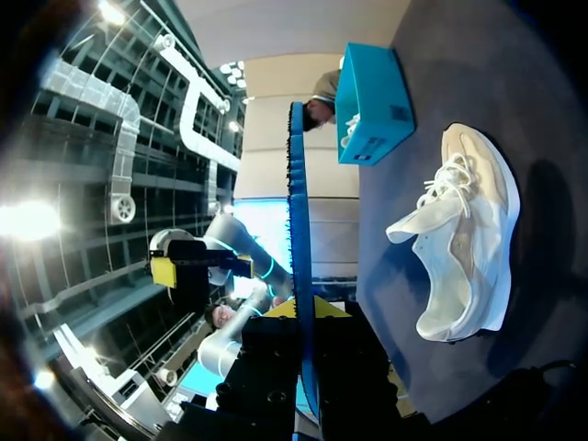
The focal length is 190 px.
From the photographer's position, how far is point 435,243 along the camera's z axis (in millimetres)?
206

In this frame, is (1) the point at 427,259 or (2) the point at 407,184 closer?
(1) the point at 427,259

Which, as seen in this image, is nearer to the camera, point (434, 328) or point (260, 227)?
point (434, 328)

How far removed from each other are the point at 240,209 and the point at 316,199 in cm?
82.2

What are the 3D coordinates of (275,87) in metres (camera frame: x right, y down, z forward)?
(-0.416, -1.812, 2.039)

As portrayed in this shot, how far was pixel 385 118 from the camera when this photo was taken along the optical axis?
36.3 cm

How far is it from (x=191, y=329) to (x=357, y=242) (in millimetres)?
7251

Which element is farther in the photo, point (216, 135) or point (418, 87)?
point (216, 135)

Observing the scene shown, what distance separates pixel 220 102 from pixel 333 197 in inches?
227.61

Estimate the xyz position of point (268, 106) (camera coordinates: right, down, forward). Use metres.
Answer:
(-0.513, -1.609, 2.201)

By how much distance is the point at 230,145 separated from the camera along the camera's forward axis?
605.0 cm

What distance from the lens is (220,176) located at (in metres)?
6.698

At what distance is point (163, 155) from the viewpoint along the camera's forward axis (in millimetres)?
4146

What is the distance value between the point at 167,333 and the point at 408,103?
7.681 m

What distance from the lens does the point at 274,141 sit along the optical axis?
7.307ft

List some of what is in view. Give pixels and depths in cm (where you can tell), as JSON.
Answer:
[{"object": "insole", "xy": [296, 211]}, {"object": "shoe", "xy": [464, 234], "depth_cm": 14.2}]

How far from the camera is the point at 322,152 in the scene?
7.227 ft

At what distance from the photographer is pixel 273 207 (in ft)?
6.334
